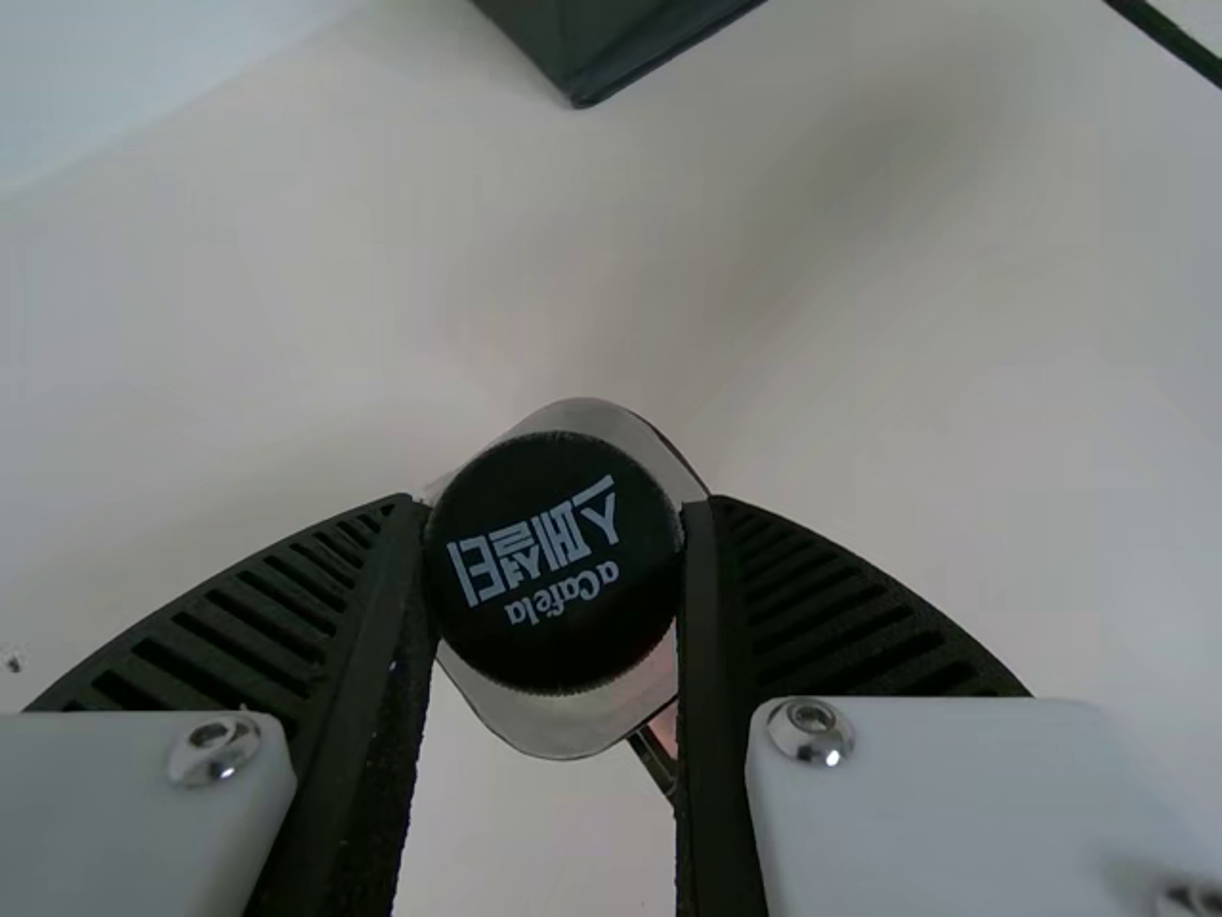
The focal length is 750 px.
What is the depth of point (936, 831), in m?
0.059
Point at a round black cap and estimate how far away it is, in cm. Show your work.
Position in the image: (554, 535)
Edges: (552, 432), (552, 692)
Apparent span = 692 - 432 = 260 px
Physical span ~ 3.8 cm
Depth = focal length * physical span / apparent span = 750 * 3.8 / 260 = 11.0 cm
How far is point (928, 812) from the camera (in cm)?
6.0
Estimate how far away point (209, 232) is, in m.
0.374
